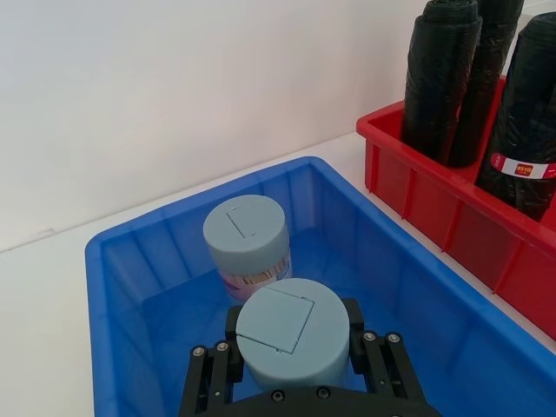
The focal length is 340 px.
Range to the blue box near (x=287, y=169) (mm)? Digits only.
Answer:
260
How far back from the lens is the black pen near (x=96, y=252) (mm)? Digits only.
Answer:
Not found.
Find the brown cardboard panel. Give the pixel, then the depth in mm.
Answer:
No brown cardboard panel visible.
